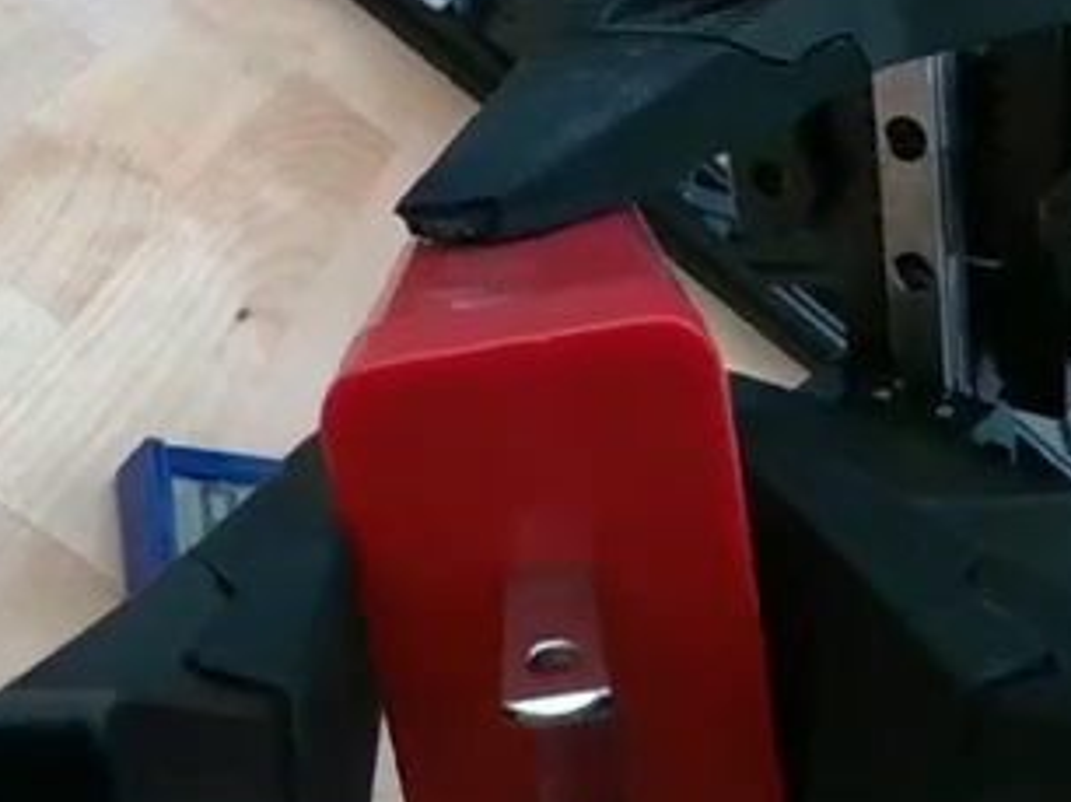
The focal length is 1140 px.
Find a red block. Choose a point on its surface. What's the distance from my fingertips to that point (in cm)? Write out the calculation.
Where the fingertips would meet: pixel (538, 448), depth ≈ 11.0 cm
Red block: pixel (530, 429), depth ≈ 7.5 cm
Forward = object depth − fingertip depth = 7.5 − 11.0 = -3.5 cm
Right of the fingertips ≈ -0.4 cm
Down from the fingertips ≈ -0.7 cm
Straight-line distance = √(forward² + right² + down²) = √((-3.5)² + (-0.4)² + (-0.7)²) = 3.6 cm
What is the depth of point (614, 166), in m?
0.110
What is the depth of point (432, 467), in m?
0.076
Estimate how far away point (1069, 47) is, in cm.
14.0
